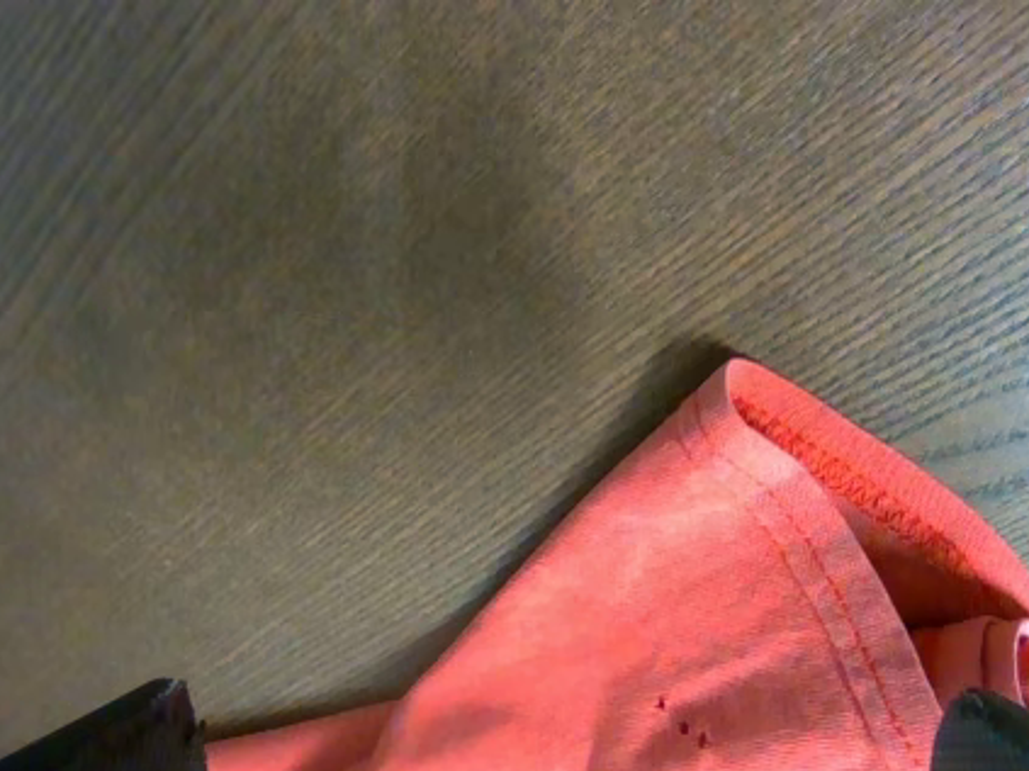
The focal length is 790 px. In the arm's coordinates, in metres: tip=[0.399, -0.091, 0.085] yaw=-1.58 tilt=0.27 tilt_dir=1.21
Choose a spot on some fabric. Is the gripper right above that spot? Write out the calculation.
Fabric: pixel (667, 721)
Going straight down, the gripper lands at: (666, 471)
Offset right in the picture ≈ 0.004 m
Offset up in the picture ≈ -0.063 m
Picture right, in the arm's axes = (cos(yaw), sin(yaw)) = (cos(-1.58), sin(-1.58)) = (-0.009, -1.000)
Picture up, in the arm's axes = (-sin(yaw), cos(yaw)) = (1.000, -0.009)
Move = offset right × picture right + offset up × picture up = 0.004 × (-0.009, -1.000) + (-0.063) × (1.000, -0.009) = (-0.063, -0.003) m
New position = tip + move = (0.399, -0.091) + (-0.063, -0.003) = (0.336, -0.094) m
Distance to move = √((-0.063)² + (-0.003)²) = 0.063 m
Lined up (within 0.02 m)? 0.063 ≥ 0.02, so no
